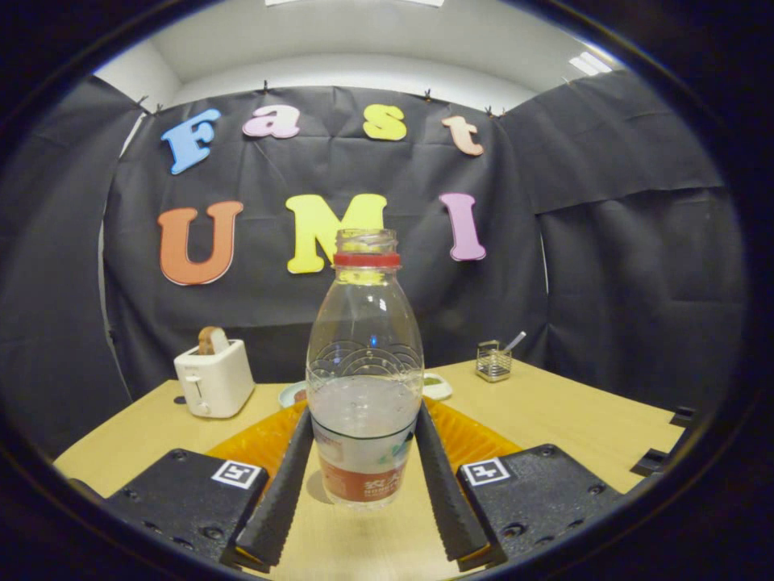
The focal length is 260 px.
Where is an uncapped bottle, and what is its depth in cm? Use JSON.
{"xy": [364, 379], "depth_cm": 10.1}
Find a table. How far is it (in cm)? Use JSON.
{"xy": [563, 419], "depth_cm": 34.1}
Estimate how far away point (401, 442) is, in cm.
10.8
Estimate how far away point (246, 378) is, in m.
0.602
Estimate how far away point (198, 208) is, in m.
0.737
